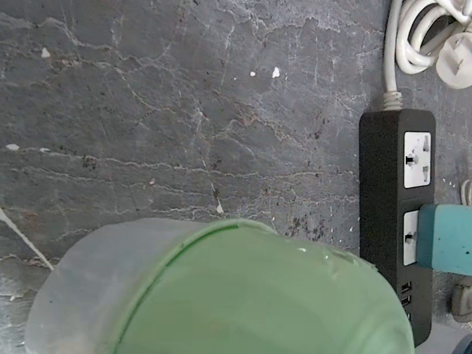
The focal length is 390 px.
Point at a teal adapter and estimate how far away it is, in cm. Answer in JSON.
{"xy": [460, 231], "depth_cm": 24.6}
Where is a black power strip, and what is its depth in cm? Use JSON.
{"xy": [391, 154], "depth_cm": 25.2}
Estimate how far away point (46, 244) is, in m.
0.15
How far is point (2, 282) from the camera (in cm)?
14.1
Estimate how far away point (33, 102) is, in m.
0.14
